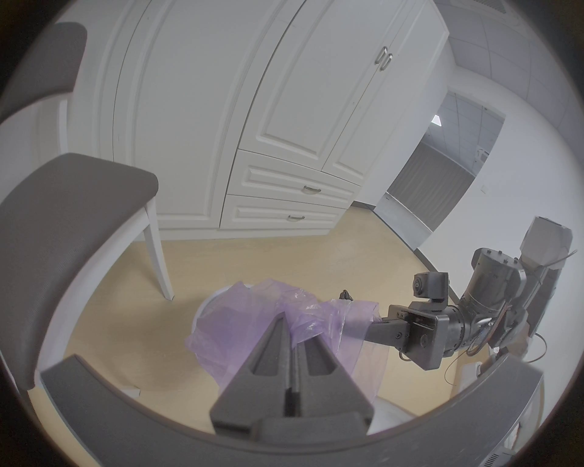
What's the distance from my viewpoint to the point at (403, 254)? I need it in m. About 1.675 metres.
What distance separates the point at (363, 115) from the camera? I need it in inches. Roughly 22.4 inches from the viewpoint.
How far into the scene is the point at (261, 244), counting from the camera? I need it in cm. Around 84.4 centimetres.
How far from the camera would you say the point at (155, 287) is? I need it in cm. Close to 43.8 centimetres.
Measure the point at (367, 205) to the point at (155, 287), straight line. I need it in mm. That's roughly 2620 millimetres.
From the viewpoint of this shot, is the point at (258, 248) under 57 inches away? yes
